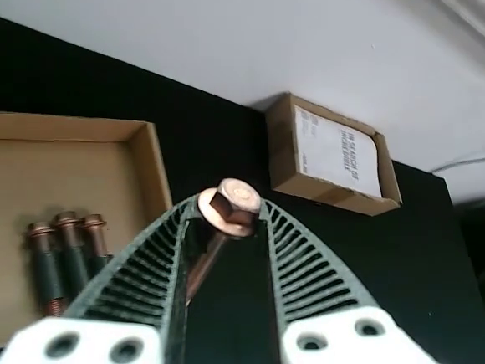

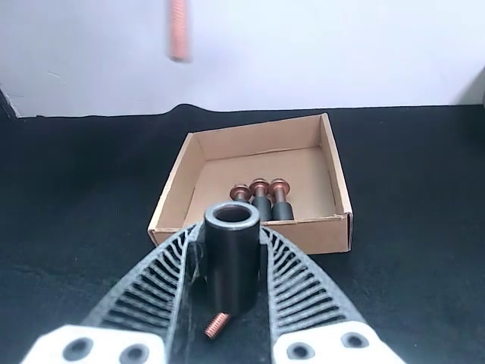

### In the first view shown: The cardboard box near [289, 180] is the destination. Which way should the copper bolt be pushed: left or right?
right

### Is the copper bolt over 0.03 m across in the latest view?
No

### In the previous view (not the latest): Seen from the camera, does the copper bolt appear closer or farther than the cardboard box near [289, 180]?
closer

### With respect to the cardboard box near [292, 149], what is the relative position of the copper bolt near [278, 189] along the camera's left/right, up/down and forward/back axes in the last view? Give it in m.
left: 0.023, down: 0.042, back: 0.067

